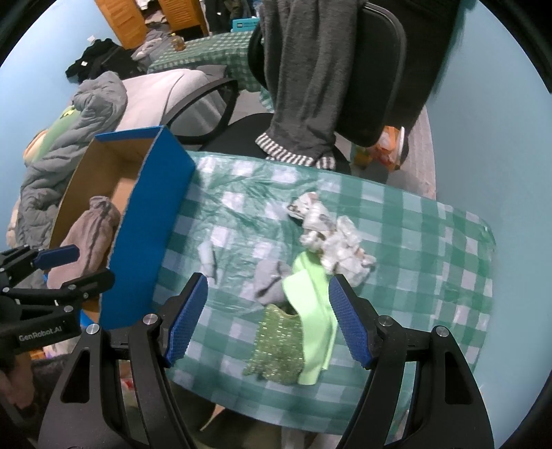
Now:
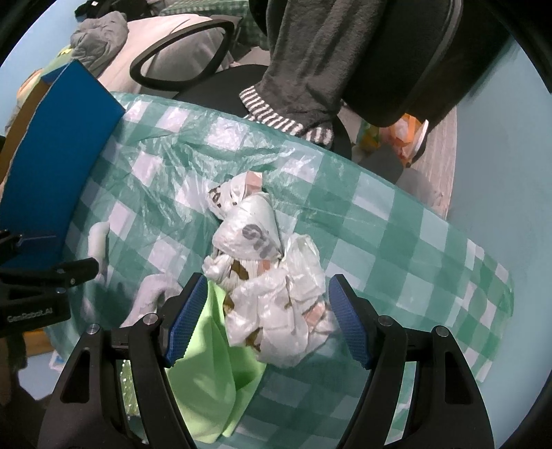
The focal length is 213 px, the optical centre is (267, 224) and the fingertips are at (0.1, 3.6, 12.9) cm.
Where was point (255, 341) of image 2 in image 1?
[337, 268]
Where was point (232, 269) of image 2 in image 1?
[317, 236]
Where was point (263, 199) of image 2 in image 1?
[321, 203]
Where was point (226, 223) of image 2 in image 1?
[309, 216]
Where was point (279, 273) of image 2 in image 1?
[339, 233]
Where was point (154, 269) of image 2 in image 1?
[258, 260]
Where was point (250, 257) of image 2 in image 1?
[324, 229]
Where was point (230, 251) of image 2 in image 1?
[315, 228]
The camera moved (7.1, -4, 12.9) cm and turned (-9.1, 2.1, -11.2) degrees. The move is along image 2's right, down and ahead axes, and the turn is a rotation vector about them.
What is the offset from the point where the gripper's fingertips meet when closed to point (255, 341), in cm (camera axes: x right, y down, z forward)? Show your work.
Same point in image 1: (337, 268)
Lens distortion: large, but it mostly cancels out here
Corrected for the turn = (337, 268) rotated by (9.1, -2.1, 11.2) degrees = (321, 245)
Shift in y = 245 - 341 = -96 px
Pixels from centre = 245 - 224 = 21 px
Depth = (focal length * move down - pixels from centre * move ahead) / shift = (213 * (-4) - 21 * 12.9) / (-96) = (-852 - 270.9) / (-96) = -1122.9 / (-96) = 11.7 cm
Right of the camera ≈ -0.8 cm
Down from the camera ≈ 7.2 cm
From the fingertips = (right, down, depth) - fingertips = (-0.8, 7.2, 11.7) - (0.1, 3.6, 12.9) = (-0.9, 3.6, -1.2) cm
If I closed now, would that point be between the fingertips? no
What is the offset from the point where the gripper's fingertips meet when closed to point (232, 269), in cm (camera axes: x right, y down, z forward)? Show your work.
Same point in image 1: (317, 236)
Lens distortion: small
Corrected for the turn = (317, 236) rotated by (9.1, -2.1, 11.2) degrees = (309, 211)
Shift in x = 309 - 232 = 77 px
Pixels from centre = 309 - 267 = 42 px
Depth = (focal length * move right - pixels from centre * move ahead) / shift = (213 * 7.1 - 42 * 12.9) / 77 = (1512.3 - 541.8) / 77 = 970.5 / 77 = 12.6 cm
Right of the camera = (x - centre x) * depth / focal length = (232 - 267) * 12.6 / 213 = -2.1 cm
Down from the camera = (y - centre y) * depth / focal length = (269 - 224) * 12.6 / 213 = 2.7 cm
From the fingertips = (right, down, depth) - fingertips = (-2.1, 2.7, 12.6) - (0.1, 3.6, 12.9) = (-2.2, -0.9, -0.3) cm
If I closed now, would that point be between the fingertips? maybe
